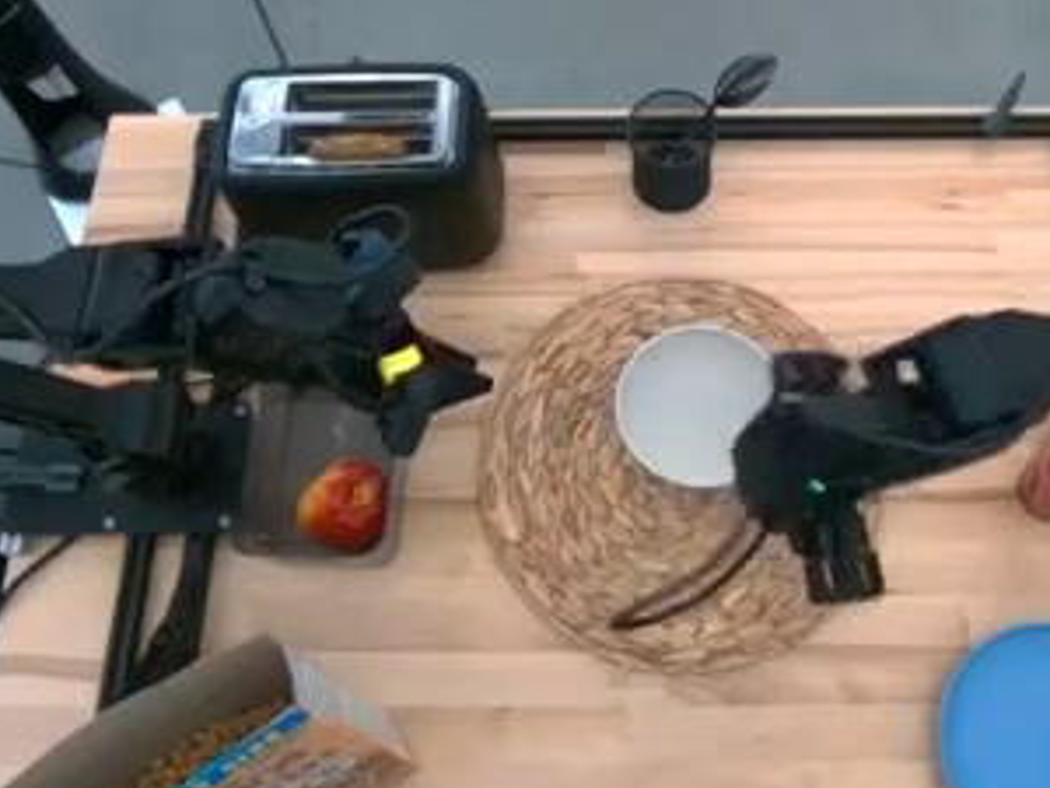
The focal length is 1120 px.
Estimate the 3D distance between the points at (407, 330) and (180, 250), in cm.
17.0
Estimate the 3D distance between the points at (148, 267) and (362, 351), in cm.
14.2
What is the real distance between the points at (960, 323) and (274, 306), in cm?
39.9
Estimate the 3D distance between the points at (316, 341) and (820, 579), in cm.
37.0
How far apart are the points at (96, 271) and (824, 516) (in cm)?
49.7
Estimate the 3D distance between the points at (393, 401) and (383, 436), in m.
0.024
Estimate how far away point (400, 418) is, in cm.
70.3
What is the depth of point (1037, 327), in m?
0.650
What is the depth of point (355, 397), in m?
0.761
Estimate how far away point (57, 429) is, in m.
0.863
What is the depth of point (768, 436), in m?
0.679
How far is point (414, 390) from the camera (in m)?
0.700
